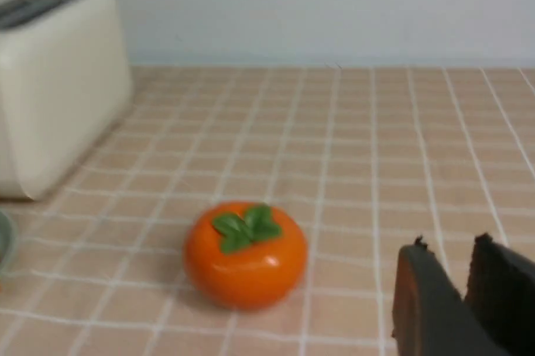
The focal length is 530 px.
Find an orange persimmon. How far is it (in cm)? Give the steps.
Position in the image: (246, 253)
Edge pixels: (182, 256), (307, 256)
Size in the image = 307 - 182 = 125 px
True size ≈ 8.3 cm
Depth = focal length × true size / size in the image = 530 × 8.3 / 125 = 35.2 cm
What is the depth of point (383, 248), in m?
0.410
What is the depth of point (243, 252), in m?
0.337
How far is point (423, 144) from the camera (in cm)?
55.0
